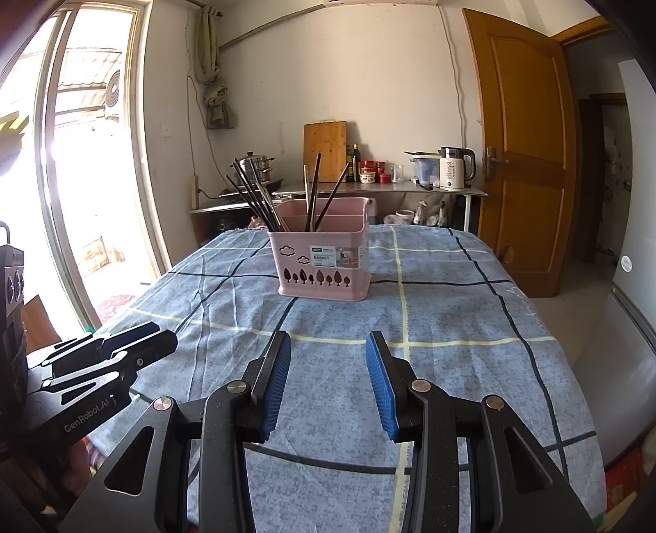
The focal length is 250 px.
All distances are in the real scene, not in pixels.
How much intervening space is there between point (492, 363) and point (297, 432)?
0.23 meters

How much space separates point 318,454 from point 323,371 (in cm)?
10.0

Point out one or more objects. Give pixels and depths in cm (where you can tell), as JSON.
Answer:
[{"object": "kettle", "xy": [455, 167], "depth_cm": 110.9}, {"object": "wooden door", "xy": [520, 163], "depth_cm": 105.5}, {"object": "glass door", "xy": [81, 185]}, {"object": "cutting board", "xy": [325, 150]}, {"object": "side counter", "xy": [377, 191], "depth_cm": 126.8}]

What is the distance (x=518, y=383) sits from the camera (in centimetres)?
19.6

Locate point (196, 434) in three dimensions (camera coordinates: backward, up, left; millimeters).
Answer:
(-63, -53, 43)

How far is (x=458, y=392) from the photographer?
8.29 inches

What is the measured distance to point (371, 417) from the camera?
8.03 inches

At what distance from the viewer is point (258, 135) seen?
167.9 cm

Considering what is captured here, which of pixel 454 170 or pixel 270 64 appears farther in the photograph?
pixel 270 64

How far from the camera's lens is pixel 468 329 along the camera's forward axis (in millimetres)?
290

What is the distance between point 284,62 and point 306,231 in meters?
1.86

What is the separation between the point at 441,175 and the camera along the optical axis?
47.41 inches

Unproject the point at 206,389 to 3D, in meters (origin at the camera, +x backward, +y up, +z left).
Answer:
(-0.243, -0.129, 0.136)

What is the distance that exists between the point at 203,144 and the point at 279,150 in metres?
0.58

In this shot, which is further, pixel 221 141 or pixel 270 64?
pixel 221 141

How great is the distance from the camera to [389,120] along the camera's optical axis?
4.781ft

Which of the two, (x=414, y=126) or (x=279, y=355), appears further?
(x=414, y=126)

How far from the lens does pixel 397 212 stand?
5.515 feet
